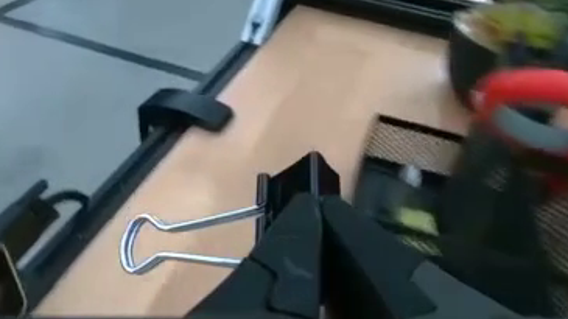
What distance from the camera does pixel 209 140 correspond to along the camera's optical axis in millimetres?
325

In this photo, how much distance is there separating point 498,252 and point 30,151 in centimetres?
152.9

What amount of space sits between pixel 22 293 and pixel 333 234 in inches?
6.62

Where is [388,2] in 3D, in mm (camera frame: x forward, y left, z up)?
(501, -105, 159)

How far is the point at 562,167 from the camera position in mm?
183

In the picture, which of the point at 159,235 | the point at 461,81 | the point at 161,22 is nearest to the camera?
the point at 159,235

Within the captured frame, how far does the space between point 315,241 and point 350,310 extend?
0.45 inches

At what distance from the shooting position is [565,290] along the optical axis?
0.688 feet

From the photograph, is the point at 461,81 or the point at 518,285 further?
the point at 461,81

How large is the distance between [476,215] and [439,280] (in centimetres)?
17.8

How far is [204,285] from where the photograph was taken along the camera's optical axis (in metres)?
0.24

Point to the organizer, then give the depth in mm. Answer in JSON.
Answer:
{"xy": [498, 220], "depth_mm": 223}

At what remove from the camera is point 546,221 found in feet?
0.69

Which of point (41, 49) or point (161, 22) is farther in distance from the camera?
point (161, 22)

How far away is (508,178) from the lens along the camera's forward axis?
0.705ft

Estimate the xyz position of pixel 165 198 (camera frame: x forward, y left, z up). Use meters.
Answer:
(0.281, 0.066, -0.021)

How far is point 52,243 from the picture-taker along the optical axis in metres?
0.25

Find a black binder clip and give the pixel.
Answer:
(232, 227)

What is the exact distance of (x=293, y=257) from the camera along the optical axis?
0.07 metres
